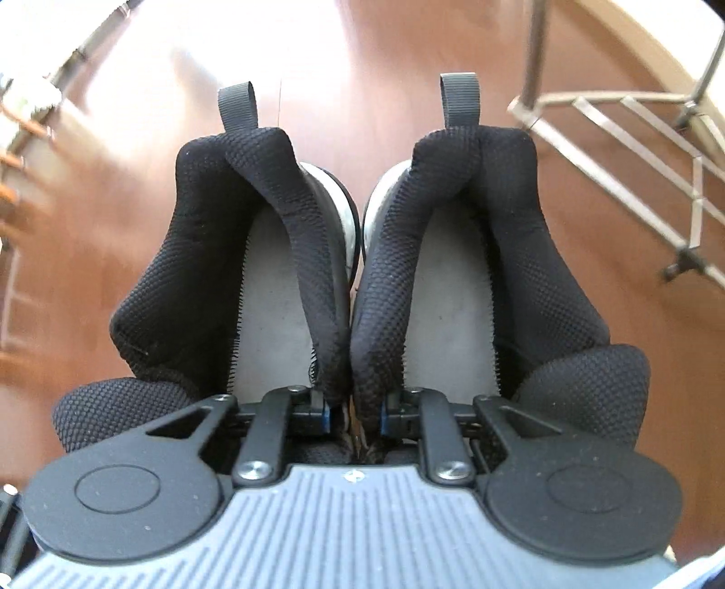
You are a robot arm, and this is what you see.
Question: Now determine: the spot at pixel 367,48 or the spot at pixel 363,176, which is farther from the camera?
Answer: The spot at pixel 367,48.

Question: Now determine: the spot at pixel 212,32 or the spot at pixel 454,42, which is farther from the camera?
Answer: The spot at pixel 212,32.

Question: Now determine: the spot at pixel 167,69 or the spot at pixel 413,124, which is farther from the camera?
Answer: The spot at pixel 167,69.

